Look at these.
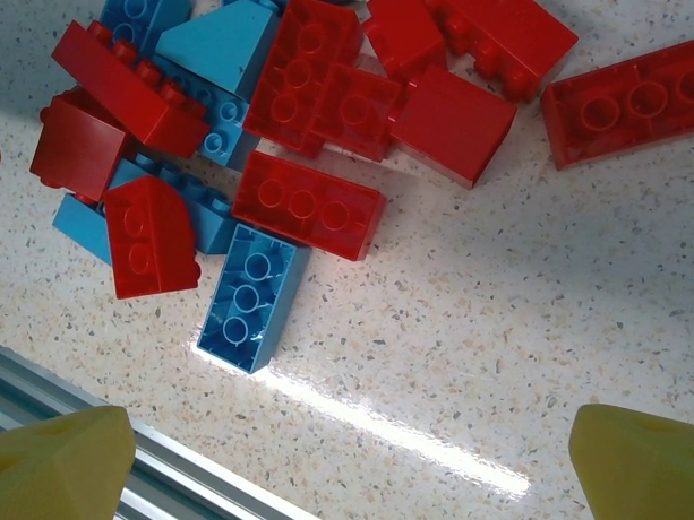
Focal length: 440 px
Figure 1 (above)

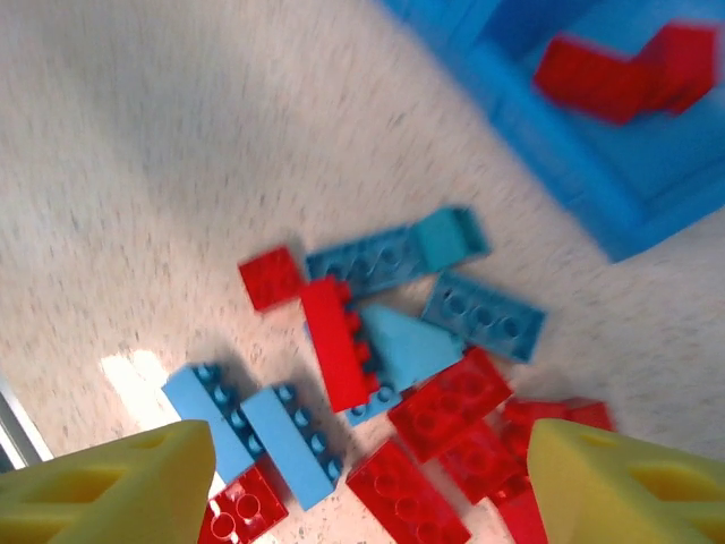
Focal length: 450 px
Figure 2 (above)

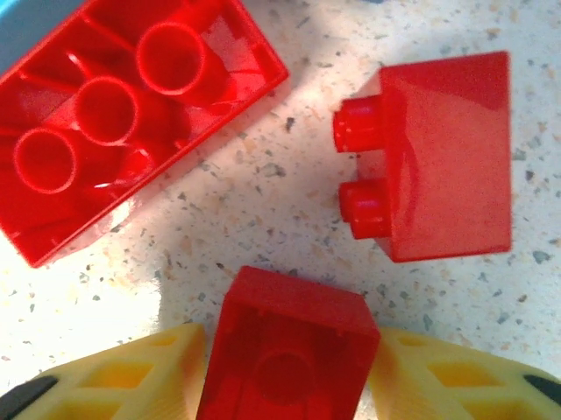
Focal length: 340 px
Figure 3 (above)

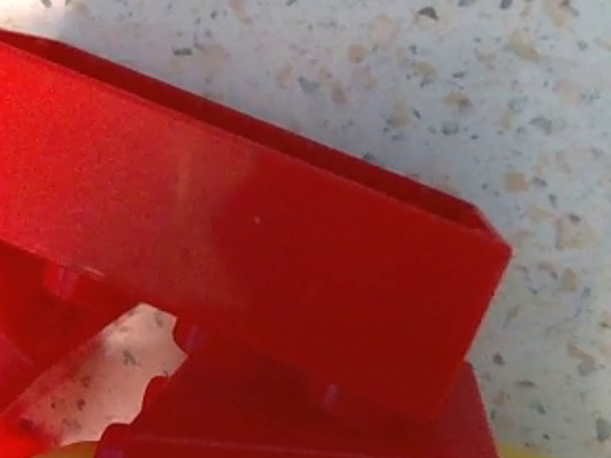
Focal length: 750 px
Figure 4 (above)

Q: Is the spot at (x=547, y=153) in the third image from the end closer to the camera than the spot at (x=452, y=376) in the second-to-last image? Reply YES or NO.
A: NO
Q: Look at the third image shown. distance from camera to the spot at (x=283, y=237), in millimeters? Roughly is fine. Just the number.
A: 88
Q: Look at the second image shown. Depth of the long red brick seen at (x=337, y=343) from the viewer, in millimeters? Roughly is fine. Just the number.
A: 213
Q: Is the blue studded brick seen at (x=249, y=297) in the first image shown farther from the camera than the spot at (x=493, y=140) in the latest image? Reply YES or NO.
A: YES
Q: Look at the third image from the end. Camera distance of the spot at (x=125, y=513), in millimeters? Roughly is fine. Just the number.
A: 61
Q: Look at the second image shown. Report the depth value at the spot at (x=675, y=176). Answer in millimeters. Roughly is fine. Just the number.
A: 275
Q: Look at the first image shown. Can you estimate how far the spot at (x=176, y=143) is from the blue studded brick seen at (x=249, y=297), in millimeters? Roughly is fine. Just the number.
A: 77
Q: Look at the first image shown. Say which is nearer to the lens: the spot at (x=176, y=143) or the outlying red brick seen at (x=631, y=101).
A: outlying red brick seen at (x=631, y=101)
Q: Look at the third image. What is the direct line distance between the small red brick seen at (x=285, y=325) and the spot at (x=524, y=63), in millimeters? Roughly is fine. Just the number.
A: 80
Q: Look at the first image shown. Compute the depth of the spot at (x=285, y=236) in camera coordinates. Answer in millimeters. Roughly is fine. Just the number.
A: 203
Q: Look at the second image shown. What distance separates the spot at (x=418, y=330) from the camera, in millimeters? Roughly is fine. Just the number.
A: 237
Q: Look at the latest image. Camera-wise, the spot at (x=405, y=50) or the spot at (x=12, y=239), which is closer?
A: spot at (x=12, y=239)
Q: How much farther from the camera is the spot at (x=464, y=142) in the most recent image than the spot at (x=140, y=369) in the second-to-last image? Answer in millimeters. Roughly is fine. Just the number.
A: 29
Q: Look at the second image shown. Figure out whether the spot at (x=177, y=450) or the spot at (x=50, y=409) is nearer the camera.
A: spot at (x=177, y=450)
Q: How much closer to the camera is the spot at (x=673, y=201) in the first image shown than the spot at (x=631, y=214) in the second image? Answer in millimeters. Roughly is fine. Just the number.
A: 39
